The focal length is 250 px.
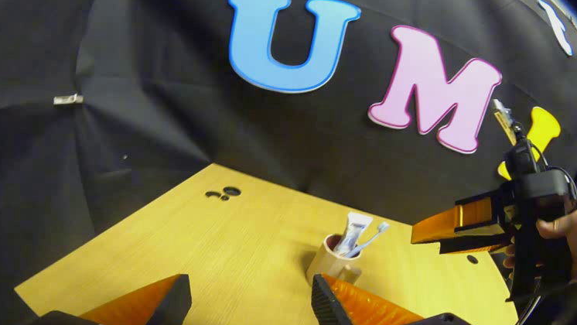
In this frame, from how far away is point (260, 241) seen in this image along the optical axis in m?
0.504

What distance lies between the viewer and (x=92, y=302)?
0.718 ft

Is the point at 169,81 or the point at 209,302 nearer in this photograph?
the point at 209,302

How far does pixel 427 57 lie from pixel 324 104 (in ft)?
1.071

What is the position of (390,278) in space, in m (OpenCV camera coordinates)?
(0.260, 0.311, 0.507)

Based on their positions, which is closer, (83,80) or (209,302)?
(209,302)

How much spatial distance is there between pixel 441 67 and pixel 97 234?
1.186 metres

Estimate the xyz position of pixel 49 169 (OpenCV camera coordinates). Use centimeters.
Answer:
(-66.5, 1.5, 45.5)

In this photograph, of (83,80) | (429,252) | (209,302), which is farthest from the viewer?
(429,252)

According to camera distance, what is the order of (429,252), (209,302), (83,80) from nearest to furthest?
(209,302), (83,80), (429,252)

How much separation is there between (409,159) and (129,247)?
2.392ft

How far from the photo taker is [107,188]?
61.9 cm

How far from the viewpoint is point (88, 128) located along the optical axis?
0.547m

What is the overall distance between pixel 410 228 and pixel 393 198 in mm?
165

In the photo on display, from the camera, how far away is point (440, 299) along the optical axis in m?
0.437

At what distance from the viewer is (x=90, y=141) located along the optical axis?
558 mm

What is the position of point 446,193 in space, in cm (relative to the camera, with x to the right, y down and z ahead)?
(51.3, 10.6, 67.6)

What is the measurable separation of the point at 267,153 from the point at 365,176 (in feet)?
0.998

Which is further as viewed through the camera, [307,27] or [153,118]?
[153,118]

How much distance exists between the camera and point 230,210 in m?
0.580

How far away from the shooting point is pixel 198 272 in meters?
0.368

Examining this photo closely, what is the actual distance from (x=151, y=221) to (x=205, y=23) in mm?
604

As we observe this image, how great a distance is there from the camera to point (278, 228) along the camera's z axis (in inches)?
22.43
